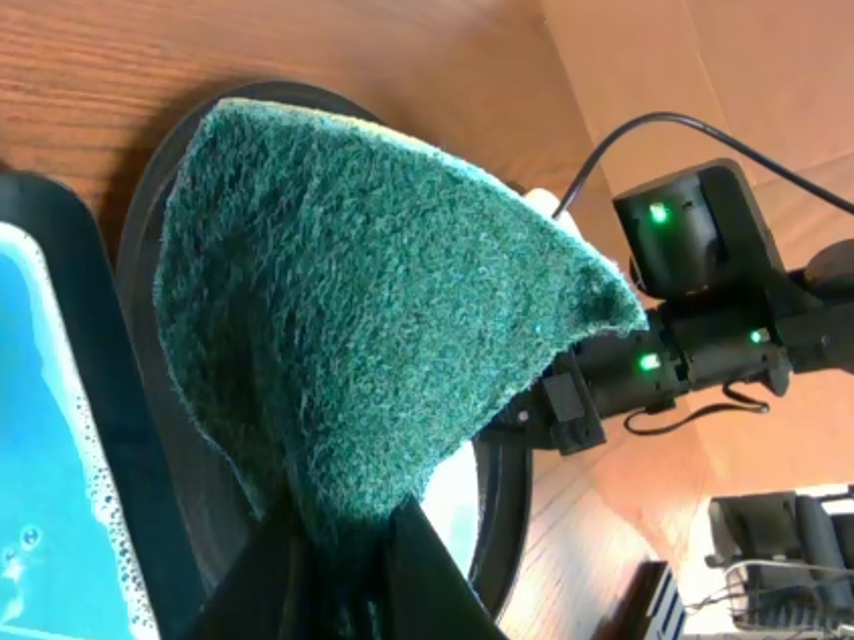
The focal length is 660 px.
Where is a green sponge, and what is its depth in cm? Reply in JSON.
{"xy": [375, 294], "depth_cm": 8.6}
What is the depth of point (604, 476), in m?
0.657
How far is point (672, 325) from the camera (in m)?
0.380
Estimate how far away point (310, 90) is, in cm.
43.7
